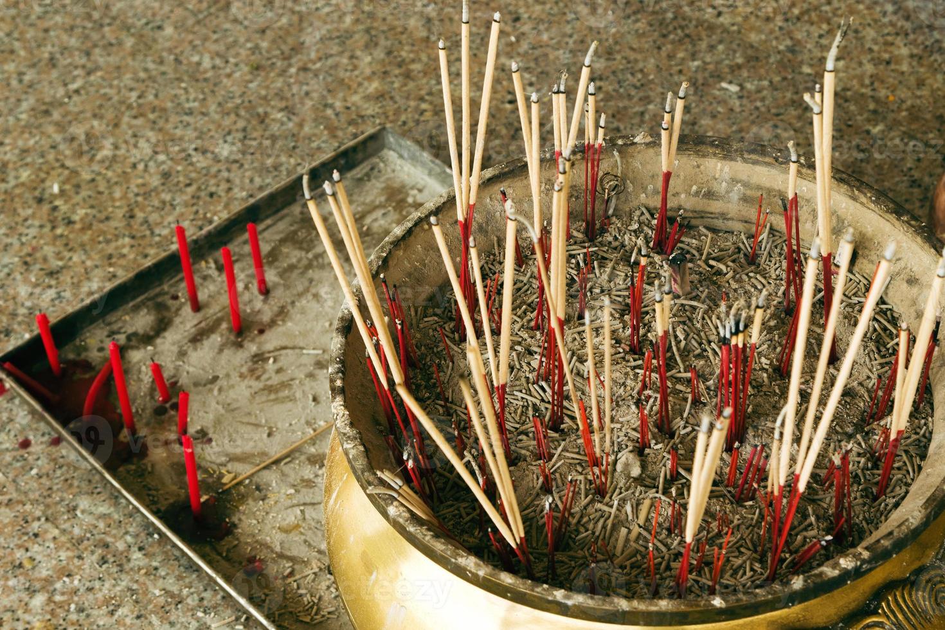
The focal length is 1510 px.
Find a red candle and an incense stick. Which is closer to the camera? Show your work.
Red candle: at (121, 387), depth ≈ 136.1 cm
Incense stick: at (846, 364), depth ≈ 93.3 cm
Depths: 93.3 < 136.1
Closer: incense stick
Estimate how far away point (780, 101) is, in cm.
174.9
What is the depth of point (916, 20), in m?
1.872
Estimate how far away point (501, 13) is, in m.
1.881
